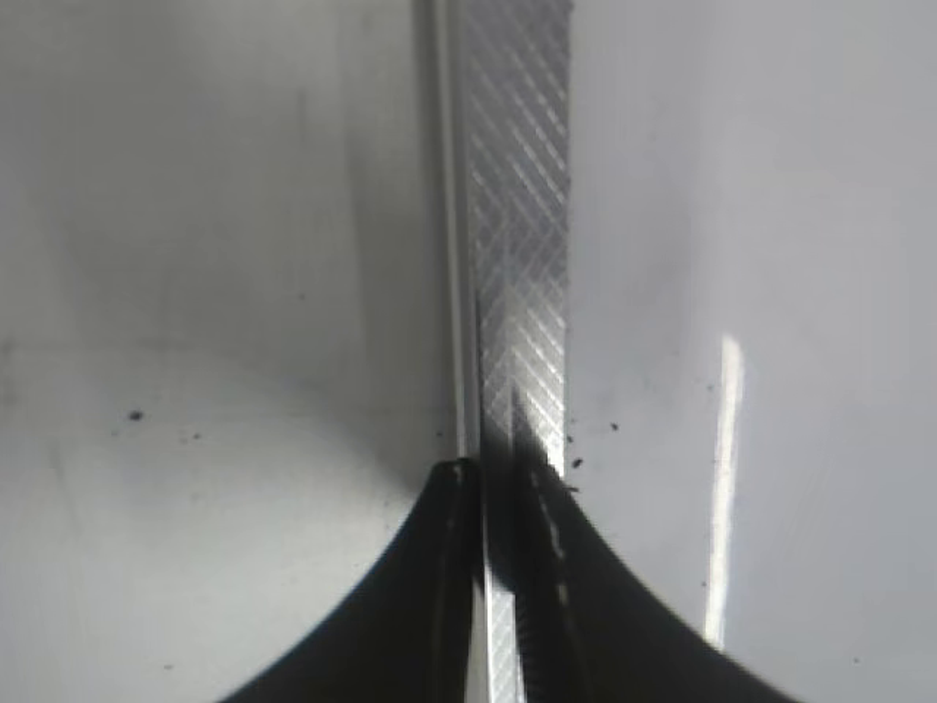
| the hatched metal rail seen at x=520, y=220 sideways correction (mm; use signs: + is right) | 5 |
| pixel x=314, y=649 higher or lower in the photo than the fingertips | lower |
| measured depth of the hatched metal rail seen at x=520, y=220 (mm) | 103 |
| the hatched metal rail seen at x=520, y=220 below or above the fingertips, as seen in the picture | above |
